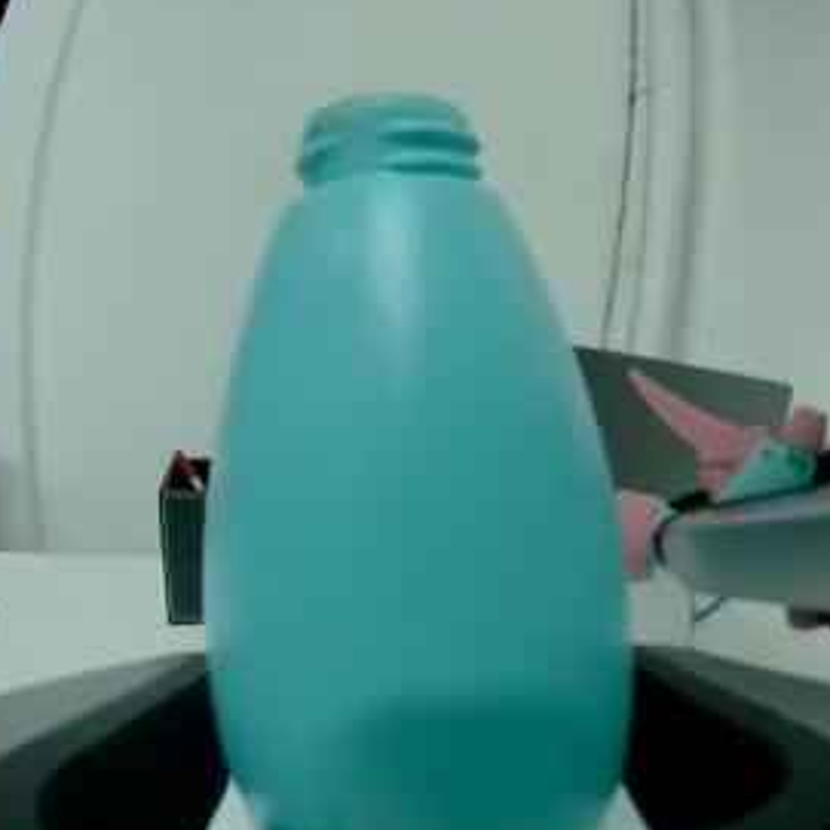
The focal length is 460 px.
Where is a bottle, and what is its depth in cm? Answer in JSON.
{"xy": [418, 565], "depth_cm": 6.5}
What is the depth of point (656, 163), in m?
0.71
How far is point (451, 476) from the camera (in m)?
0.07
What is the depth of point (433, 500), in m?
0.07
